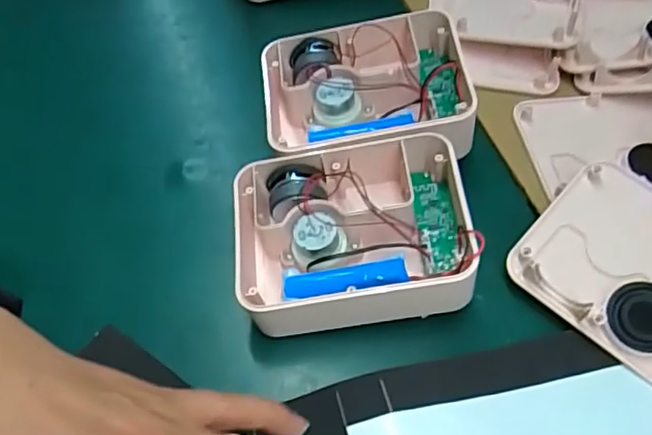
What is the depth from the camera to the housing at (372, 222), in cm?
33.4
